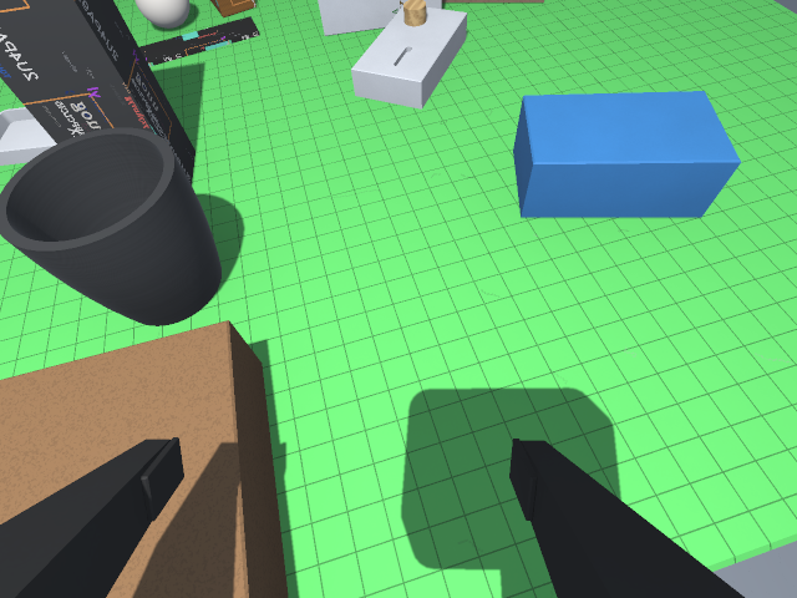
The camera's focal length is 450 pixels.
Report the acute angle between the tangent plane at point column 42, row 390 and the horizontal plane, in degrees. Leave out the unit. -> 0
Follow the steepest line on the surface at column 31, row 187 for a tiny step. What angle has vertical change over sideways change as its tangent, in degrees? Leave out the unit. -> 89
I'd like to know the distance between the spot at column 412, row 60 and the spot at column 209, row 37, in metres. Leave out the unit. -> 0.179
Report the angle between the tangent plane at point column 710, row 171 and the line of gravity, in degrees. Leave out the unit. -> 0
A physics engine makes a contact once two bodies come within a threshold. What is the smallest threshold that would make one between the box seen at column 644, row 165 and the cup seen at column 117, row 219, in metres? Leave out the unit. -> 0.150
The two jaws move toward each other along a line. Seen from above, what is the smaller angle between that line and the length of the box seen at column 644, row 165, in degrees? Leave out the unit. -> 4
